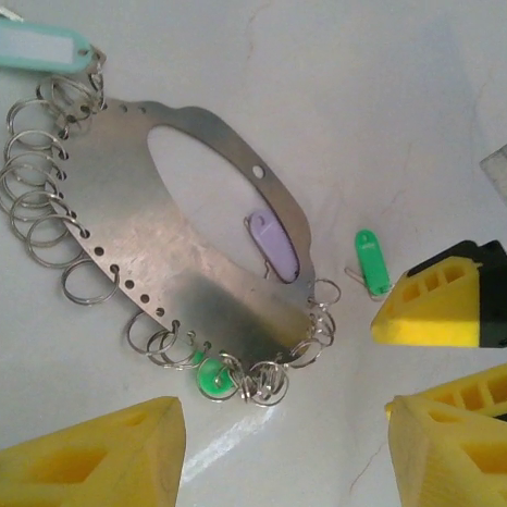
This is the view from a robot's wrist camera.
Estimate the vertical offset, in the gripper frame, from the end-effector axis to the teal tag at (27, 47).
Go 75 mm up.
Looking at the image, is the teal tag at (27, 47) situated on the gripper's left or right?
Pretty sure it's left.
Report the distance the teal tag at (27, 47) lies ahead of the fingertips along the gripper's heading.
Something like 139 mm.
